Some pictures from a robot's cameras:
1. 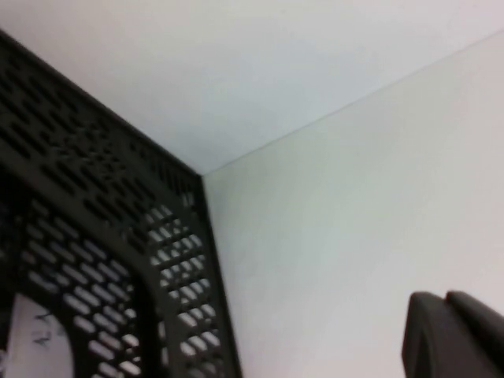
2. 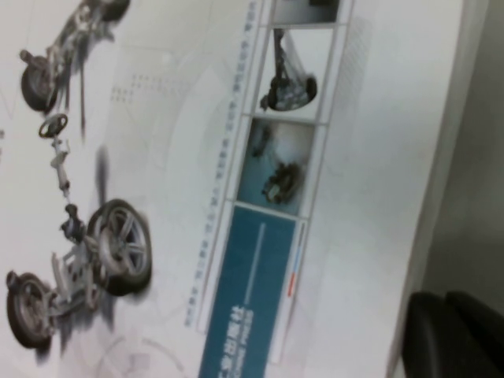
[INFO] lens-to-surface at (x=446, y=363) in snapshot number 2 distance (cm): 8.3
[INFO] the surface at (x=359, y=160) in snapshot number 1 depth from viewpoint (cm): 42.9
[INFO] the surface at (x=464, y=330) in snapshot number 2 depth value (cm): 9.4
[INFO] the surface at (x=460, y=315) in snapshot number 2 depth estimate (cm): 10.1
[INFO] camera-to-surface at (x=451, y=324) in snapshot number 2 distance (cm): 9.6
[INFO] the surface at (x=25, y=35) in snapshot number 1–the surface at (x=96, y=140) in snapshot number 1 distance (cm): 7.9
